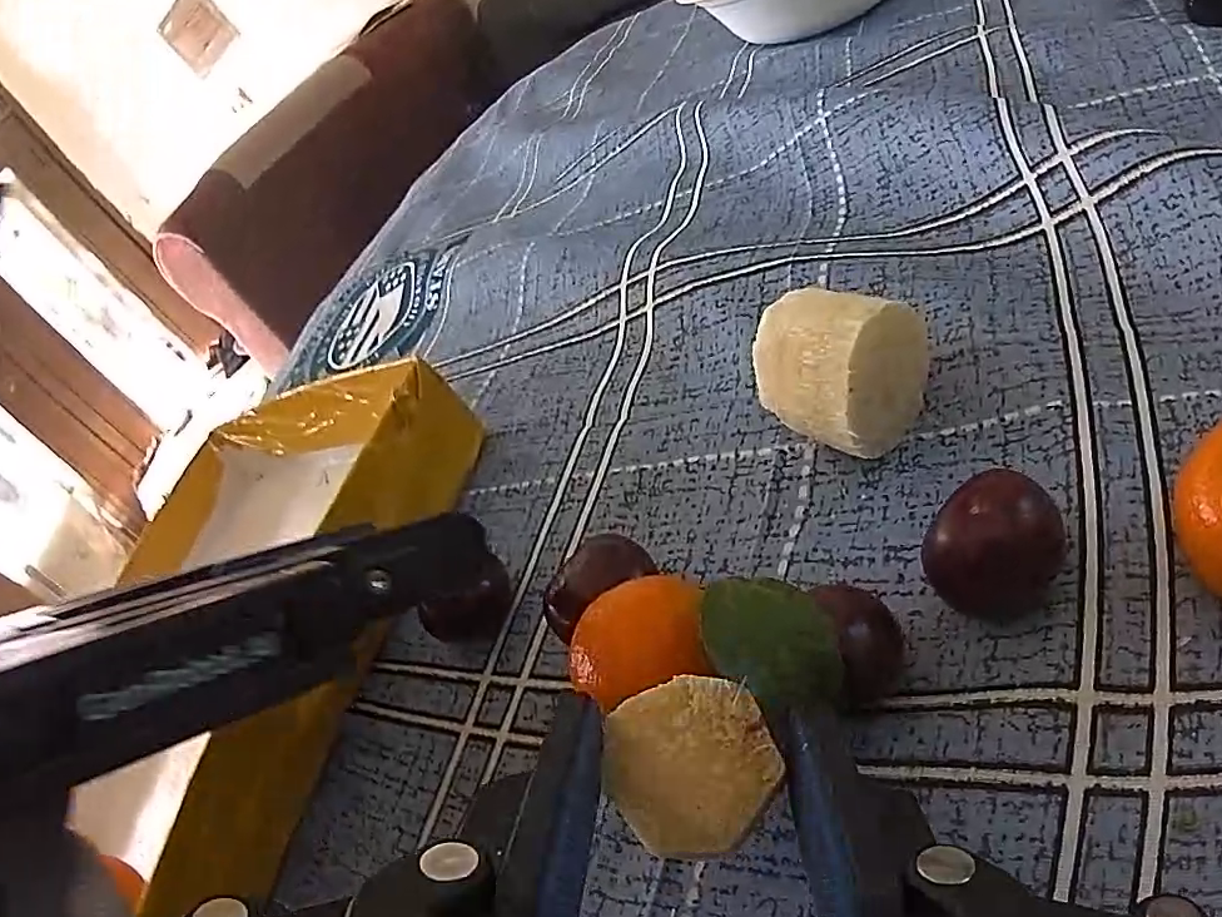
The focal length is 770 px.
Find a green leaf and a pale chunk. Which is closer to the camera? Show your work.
Green leaf: at (773, 642), depth ≈ 13.1 cm
Pale chunk: at (842, 383), depth ≈ 16.4 cm
Compare the depths: 13.1 < 16.4
Closer to the camera: green leaf
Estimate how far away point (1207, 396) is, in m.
0.14
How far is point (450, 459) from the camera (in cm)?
26.2
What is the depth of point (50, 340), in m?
2.26
